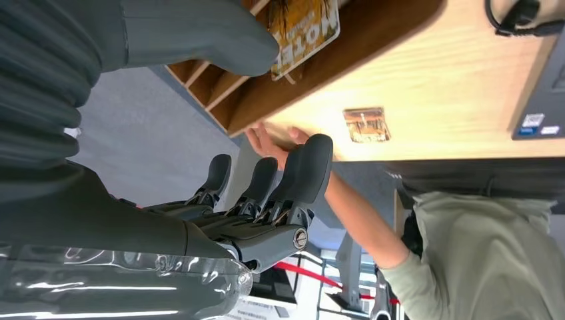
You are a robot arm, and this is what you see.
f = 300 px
(1) I want to know how far the point at x=270, y=144 is from the camera.
Options: 0.54 m | 0.28 m | 2.08 m | 1.06 m
Solution: 0.54 m
(2) Please report the distance between the lens and the point at x=433, y=299.
Options: 0.65 m | 1.07 m
Solution: 0.65 m
(3) How far away does the point at x=220, y=150 sit from the point where this was shot?
Options: 4.44 m | 2.39 m
Solution: 2.39 m
